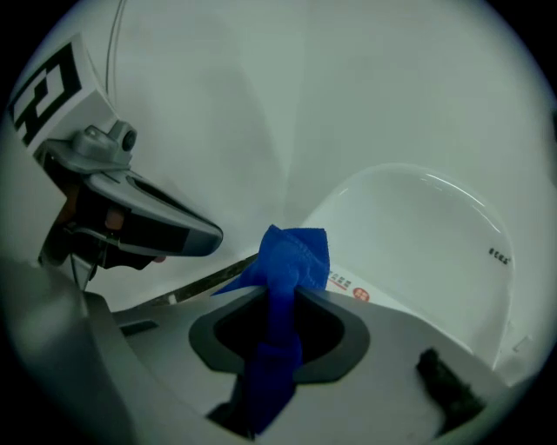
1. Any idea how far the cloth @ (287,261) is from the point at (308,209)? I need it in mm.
~541 millimeters
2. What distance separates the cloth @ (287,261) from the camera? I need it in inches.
It's 4.2 inches away.
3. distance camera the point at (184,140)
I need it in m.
0.317 meters.
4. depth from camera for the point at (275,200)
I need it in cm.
68.6 centimeters, roughly.
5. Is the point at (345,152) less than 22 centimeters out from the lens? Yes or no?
no
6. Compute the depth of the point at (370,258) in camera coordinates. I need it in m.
The depth is 0.167 meters.
